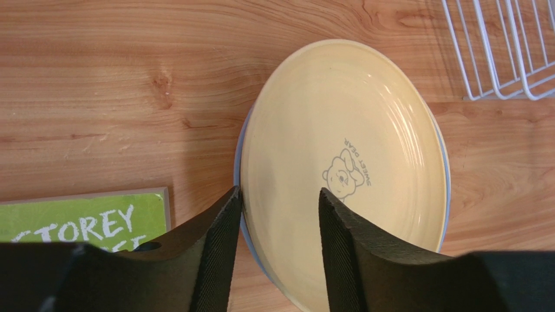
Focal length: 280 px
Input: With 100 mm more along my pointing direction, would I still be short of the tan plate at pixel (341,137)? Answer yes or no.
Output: No.
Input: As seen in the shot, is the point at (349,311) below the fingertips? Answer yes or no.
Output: Yes.
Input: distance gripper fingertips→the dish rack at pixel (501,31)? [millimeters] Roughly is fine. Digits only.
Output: 365
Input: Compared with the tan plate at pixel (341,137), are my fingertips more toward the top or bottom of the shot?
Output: Bottom.
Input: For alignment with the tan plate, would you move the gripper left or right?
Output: right
